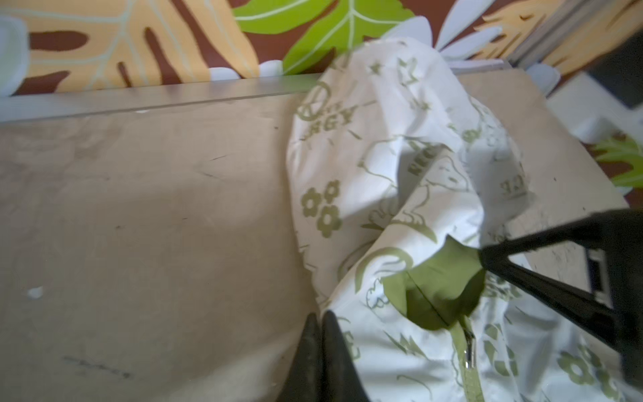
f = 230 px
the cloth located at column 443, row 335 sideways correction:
7.3 cm to the right.
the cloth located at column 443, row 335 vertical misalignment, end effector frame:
4.1 cm down.
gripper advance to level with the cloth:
2.2 cm.
